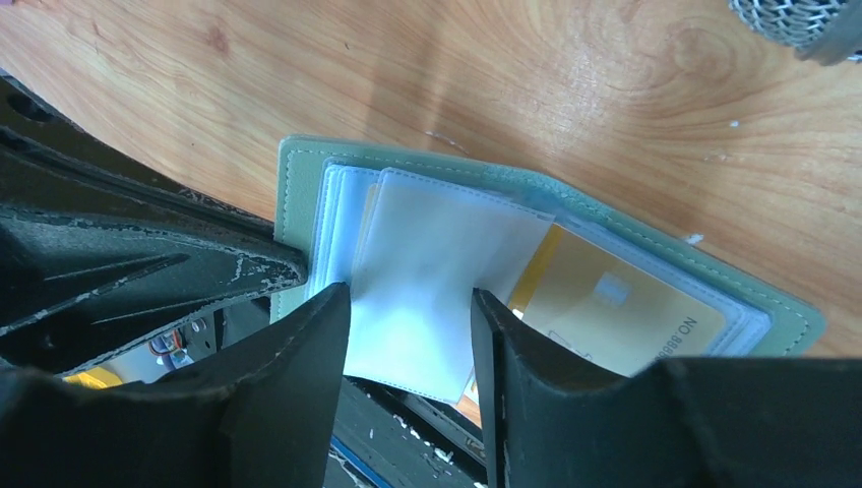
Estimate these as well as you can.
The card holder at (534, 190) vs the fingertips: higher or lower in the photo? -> higher
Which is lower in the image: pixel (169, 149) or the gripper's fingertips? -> the gripper's fingertips
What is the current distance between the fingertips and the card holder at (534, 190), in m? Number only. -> 0.054
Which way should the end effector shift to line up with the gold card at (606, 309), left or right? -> right
